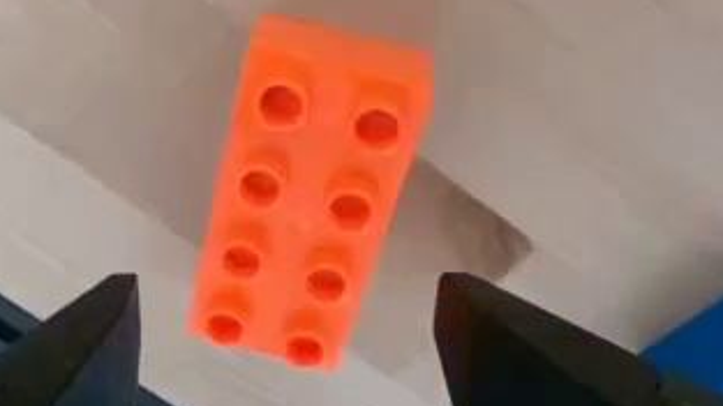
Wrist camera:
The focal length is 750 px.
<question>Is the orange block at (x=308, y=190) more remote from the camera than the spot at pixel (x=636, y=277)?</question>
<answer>Nope.</answer>
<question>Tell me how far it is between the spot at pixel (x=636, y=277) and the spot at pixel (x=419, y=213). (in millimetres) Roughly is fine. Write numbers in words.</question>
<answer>Forty-seven millimetres.</answer>
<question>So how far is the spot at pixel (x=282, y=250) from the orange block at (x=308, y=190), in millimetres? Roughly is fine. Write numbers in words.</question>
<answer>Fourteen millimetres.</answer>
